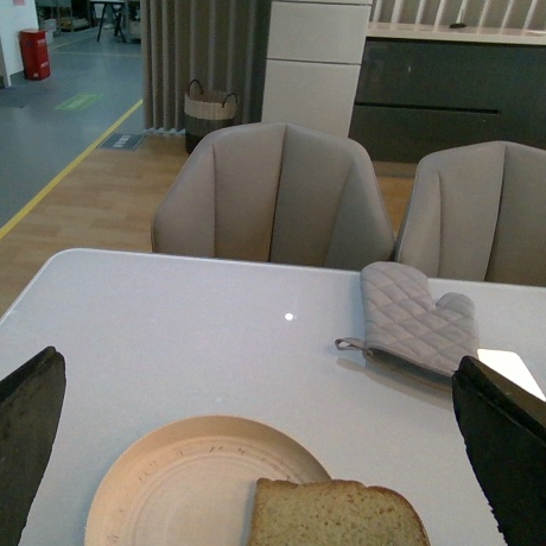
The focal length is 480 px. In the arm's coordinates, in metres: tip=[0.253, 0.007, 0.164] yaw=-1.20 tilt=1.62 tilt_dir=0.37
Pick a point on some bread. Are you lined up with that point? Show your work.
Bread: pixel (334, 513)
Spot straight below the gripper: below the image
Error right in the image ≈ 0.100 m
Error up in the image ≈ 0.172 m
Image right, in the arm's axes = (cos(yaw), sin(yaw)) = (cos(-1.20), sin(-1.20)) = (0.362, -0.932)
Image up, in the arm's axes = (-sin(yaw), cos(yaw)) = (0.932, 0.362)
Move = error right · image right + error up · image up = 0.100 · (0.362, -0.932) + 0.172 · (0.932, 0.362) = (0.197, -0.031) m
Target = tip + move = (0.253, 0.007) + (0.197, -0.031) = (0.450, -0.024) m
Length of the move = √(0.197² + (-0.031)²) = 0.199 m
Lined up (within 0.02 m)? 0.199 ≥ 0.02, so no
